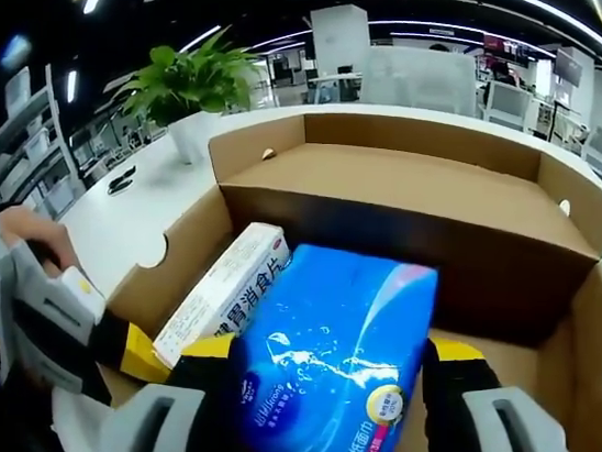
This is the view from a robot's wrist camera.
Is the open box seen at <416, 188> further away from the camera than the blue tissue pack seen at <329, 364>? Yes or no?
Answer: yes
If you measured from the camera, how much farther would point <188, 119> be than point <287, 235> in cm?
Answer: The gap is 29.9 centimetres.
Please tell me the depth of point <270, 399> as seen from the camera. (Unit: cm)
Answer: Depth: 7.8 centimetres.
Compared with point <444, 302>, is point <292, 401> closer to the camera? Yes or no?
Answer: yes
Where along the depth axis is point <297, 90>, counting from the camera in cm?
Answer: I'd say 467.8 centimetres.
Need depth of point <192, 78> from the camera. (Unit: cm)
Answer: It's roughly 42.5 centimetres from the lens.
